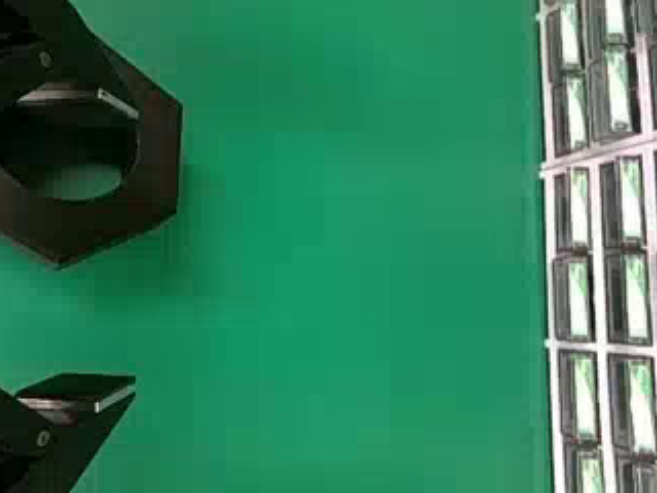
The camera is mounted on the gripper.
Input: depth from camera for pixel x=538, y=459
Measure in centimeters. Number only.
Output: 39
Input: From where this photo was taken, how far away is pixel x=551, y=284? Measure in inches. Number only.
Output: 16
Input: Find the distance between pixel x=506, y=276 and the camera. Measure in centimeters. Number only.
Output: 39
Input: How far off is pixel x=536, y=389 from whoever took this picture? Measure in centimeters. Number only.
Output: 40
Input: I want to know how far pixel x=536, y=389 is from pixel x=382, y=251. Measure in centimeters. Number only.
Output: 20
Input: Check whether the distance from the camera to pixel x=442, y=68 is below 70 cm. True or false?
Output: True.
